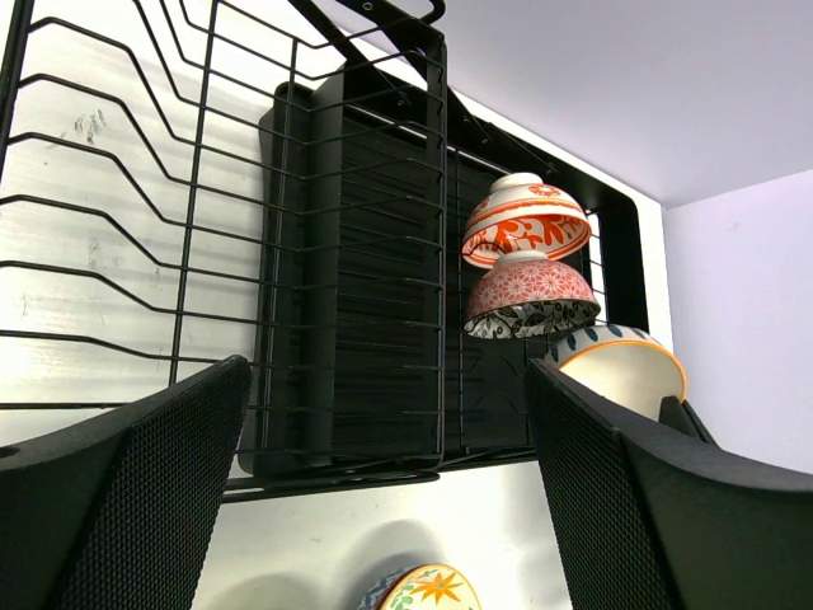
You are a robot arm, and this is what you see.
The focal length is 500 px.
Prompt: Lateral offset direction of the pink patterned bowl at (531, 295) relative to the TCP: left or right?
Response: right

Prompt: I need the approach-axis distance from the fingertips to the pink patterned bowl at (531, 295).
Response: around 17.0 cm

